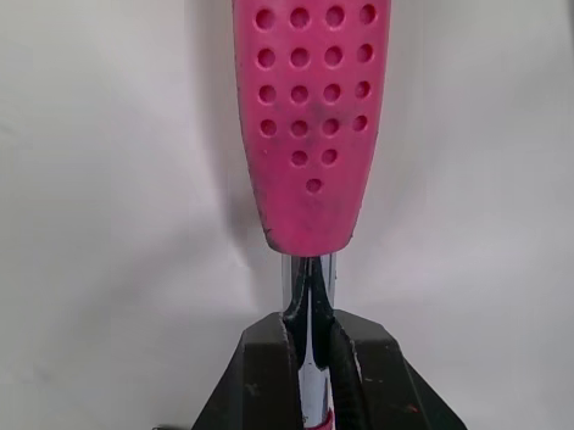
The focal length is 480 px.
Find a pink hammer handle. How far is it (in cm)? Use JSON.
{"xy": [308, 49], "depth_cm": 6.5}
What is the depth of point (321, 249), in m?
0.083
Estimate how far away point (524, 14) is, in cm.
7.7
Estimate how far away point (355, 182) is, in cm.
7.5
